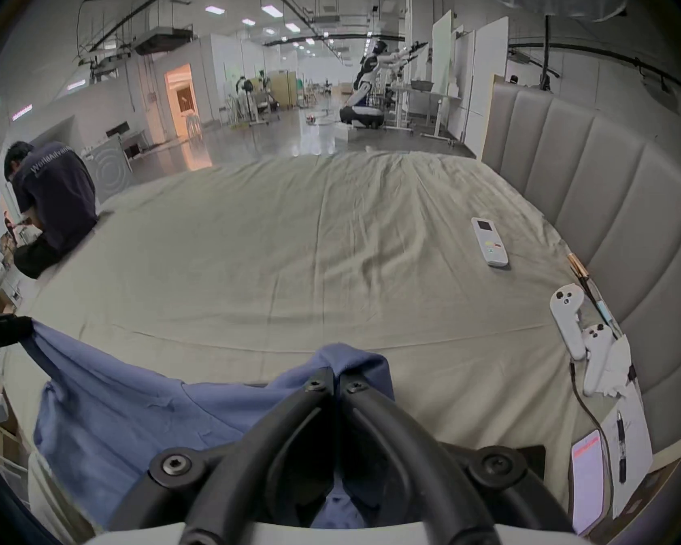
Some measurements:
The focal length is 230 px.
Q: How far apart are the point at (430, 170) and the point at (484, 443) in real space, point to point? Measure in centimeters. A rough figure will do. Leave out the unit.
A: 72
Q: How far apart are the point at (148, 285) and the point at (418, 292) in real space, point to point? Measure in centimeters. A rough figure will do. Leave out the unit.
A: 49
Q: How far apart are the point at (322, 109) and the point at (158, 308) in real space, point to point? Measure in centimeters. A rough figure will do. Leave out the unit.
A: 607
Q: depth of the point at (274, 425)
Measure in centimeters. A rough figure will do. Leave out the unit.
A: 6
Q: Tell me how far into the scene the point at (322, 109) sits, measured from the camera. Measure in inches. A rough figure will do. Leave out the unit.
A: 188
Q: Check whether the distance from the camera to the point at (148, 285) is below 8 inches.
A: no
